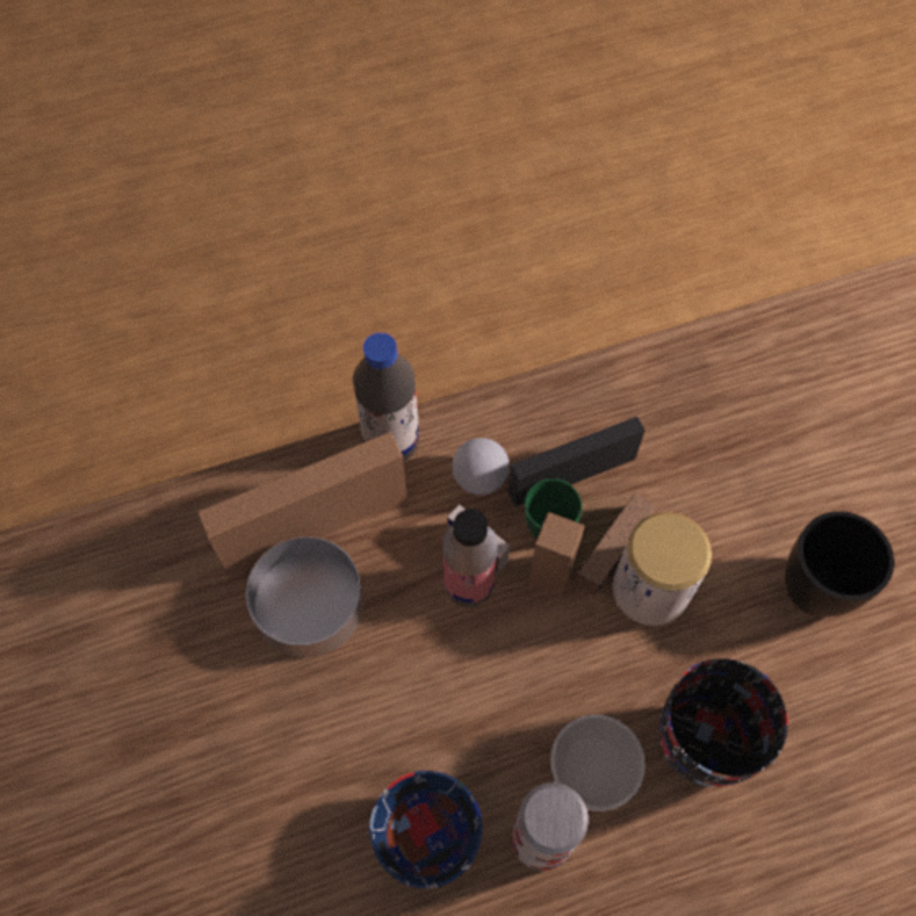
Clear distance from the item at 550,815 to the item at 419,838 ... 2.7 cm
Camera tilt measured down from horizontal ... 64 degrees
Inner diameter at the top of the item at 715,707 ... 9.6 cm
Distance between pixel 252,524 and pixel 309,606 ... 11.0 cm
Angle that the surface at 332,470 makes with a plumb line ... 90 degrees
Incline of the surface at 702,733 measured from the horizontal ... 0 degrees
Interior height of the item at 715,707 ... 10.4 cm
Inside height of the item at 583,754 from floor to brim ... 2.9 cm
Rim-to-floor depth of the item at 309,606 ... 4.0 cm
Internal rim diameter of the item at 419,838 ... 9.0 cm
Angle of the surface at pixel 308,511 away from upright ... 0 degrees
